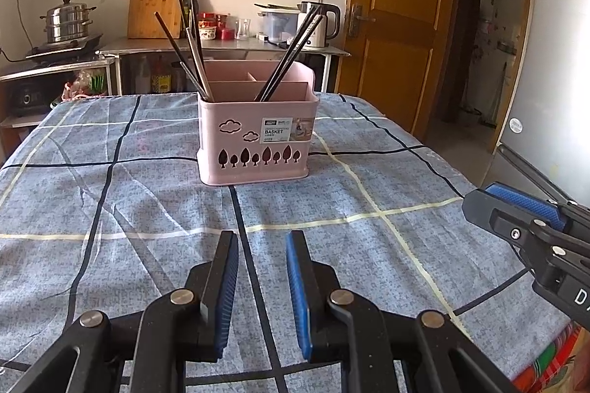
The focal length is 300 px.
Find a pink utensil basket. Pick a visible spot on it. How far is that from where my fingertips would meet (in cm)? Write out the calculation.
Where the fingertips would meet: pixel (264, 240), depth ~ 13.1 cm
Pink utensil basket: pixel (250, 140), depth ~ 36.7 cm
Ahead = object depth - fingertip depth = 36.7 - 13.1 = 23.6 cm
Right of the fingertips ~ -1.7 cm
Down from the fingertips ~ -6.1 cm
Total distance = sqrt(ahead**2 + right**2 + down**2) = sqrt(23.6**2 + (-1.7)**2 + (-6.1)**2) = 24.4 cm
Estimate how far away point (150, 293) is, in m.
0.23
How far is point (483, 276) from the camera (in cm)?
25.1
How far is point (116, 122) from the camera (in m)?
0.52
